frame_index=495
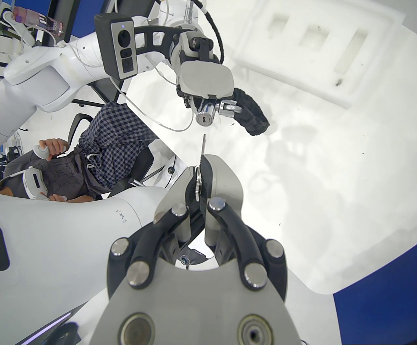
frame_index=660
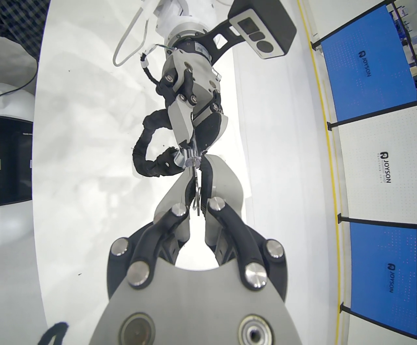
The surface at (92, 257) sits thirty-five centimetres from the camera.
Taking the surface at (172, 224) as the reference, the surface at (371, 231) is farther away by one hundred ninety-four centimetres.
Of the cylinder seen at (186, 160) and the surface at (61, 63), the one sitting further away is the surface at (61, 63).
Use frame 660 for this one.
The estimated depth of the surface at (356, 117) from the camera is one hundred ninety-seven centimetres.
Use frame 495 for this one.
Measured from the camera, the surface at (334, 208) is thirty-eight centimetres away.
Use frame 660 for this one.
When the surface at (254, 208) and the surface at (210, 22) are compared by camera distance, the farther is the surface at (254, 208).
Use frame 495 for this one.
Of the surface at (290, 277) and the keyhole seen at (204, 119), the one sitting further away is the surface at (290, 277).
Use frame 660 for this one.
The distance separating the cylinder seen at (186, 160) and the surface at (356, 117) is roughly two hundred eighty-four centimetres.
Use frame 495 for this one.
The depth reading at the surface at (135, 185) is eighty-four centimetres.
